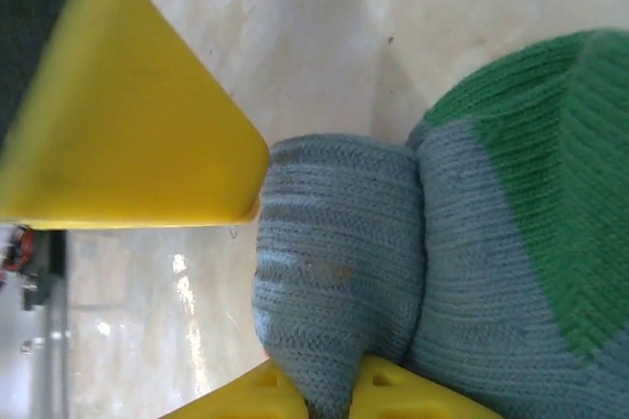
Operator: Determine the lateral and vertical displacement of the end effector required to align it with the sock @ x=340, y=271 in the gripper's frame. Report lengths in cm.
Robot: 0.4 cm right, then 3.0 cm up
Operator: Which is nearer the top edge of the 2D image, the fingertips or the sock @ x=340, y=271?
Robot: the sock @ x=340, y=271
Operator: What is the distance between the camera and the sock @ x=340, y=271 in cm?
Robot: 7.8 cm
